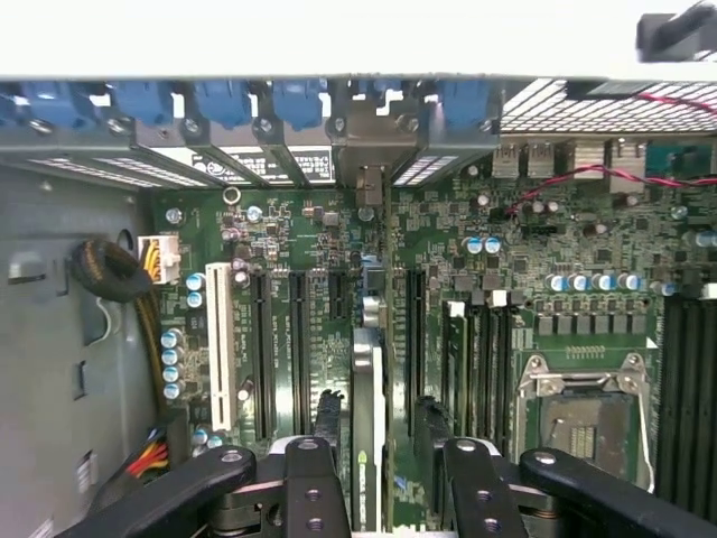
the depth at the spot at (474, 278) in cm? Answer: approx. 23.7 centimetres
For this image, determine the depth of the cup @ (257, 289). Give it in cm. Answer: I can't find the cup in this picture.
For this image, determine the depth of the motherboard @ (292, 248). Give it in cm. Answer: approx. 23.3 centimetres
